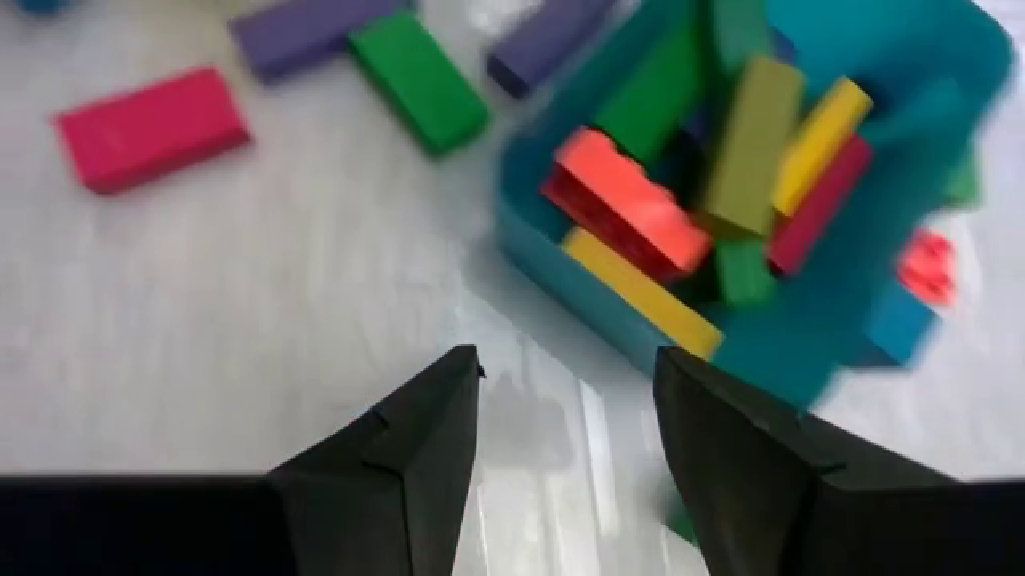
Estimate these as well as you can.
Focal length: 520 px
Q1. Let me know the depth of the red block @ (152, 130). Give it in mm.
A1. 193

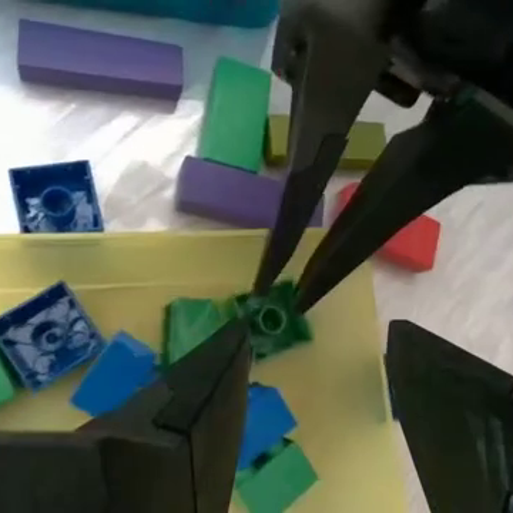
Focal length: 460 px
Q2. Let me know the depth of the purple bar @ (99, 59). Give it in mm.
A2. 219

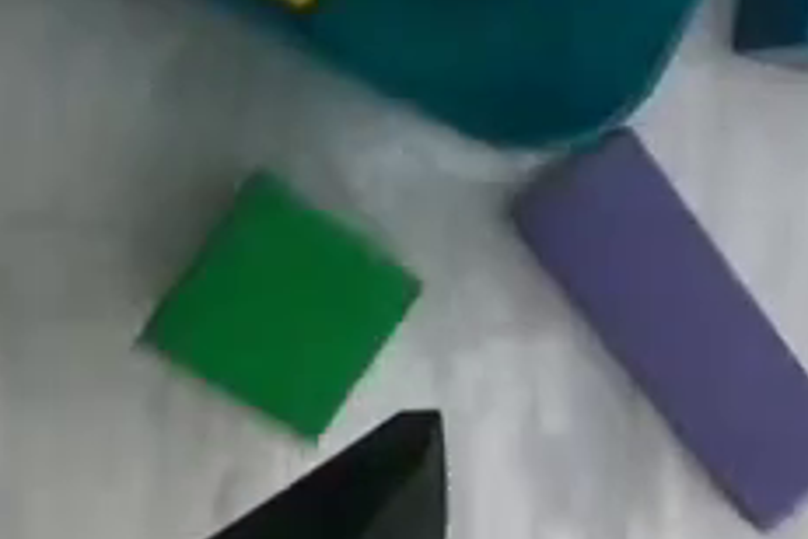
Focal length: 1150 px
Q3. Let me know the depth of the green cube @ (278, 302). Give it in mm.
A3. 170

